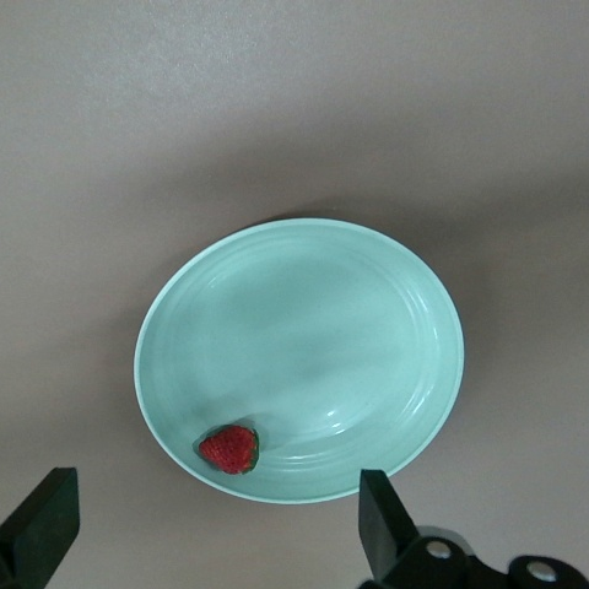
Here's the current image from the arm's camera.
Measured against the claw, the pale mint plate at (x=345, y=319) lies right.
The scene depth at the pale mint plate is 11.6 inches.
